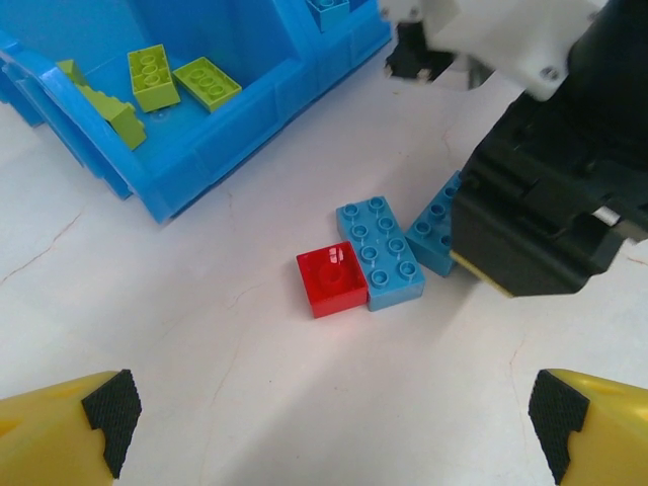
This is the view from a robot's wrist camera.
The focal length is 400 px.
estimated width of the red brick	3.2 cm
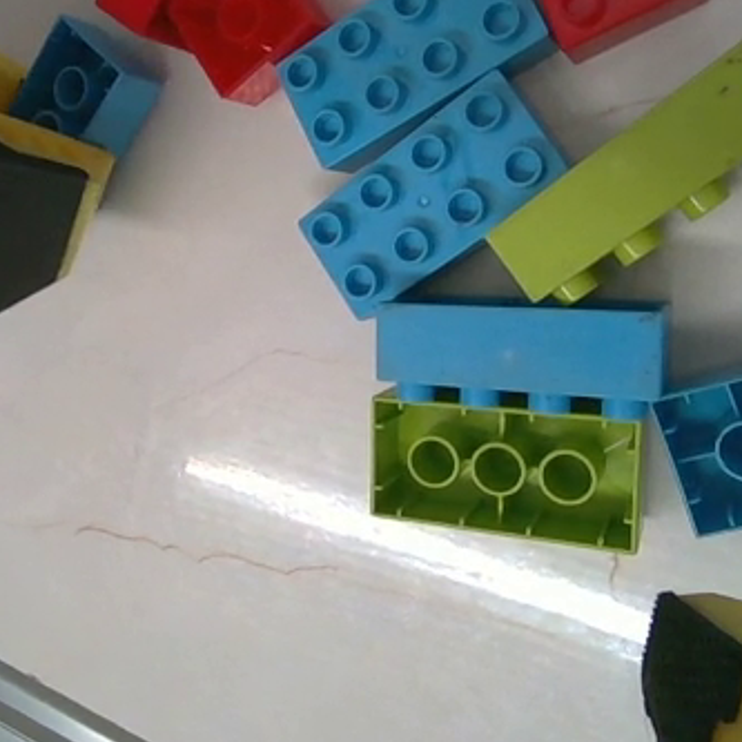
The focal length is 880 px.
estimated width of one of the loose legos	3.2 cm
